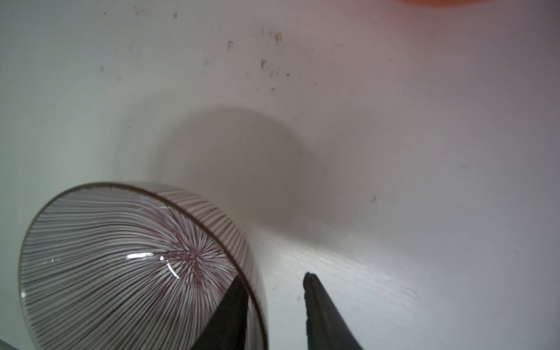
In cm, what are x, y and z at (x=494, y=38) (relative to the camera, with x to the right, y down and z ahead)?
(9.6, -5.5, 8.7)

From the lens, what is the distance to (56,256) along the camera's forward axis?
3.51 inches

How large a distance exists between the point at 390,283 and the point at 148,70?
18.6 centimetres

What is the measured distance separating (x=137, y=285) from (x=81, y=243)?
4.0 centimetres

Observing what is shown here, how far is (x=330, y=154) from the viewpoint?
108mm

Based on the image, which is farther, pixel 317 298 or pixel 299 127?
pixel 299 127

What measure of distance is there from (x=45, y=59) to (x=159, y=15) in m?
0.089

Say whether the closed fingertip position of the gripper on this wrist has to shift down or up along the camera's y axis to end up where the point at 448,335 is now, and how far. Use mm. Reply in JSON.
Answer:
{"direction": "down", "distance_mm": 37}

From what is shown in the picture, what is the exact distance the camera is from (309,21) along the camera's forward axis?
0.099 m

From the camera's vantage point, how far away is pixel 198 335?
4.76 inches

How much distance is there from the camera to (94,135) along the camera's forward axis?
13.2 cm

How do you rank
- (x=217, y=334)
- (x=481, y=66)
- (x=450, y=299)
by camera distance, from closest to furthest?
(x=217, y=334), (x=481, y=66), (x=450, y=299)

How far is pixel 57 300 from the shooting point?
9.4 centimetres

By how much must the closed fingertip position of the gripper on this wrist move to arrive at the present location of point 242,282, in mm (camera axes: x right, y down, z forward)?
(-15, -4, -7)

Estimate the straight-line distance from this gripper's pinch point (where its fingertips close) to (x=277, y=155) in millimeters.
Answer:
62

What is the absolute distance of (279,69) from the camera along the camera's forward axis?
0.106m

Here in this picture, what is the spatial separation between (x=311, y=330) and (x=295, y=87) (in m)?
0.107

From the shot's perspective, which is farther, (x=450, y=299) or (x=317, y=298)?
(x=450, y=299)

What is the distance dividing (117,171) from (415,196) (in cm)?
18.5

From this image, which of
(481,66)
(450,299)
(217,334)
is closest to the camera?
(217,334)

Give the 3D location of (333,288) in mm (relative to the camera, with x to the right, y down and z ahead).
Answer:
(36, 68, 123)

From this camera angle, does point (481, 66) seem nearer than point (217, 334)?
No

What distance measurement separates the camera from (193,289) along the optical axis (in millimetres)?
126

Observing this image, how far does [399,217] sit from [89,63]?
207mm

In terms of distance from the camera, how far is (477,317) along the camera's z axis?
0.109 metres

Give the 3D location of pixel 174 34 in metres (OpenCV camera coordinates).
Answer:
(-0.058, -0.074, 0.113)

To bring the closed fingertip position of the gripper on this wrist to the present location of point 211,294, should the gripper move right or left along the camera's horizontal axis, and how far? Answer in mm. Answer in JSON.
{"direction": "left", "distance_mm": 42}
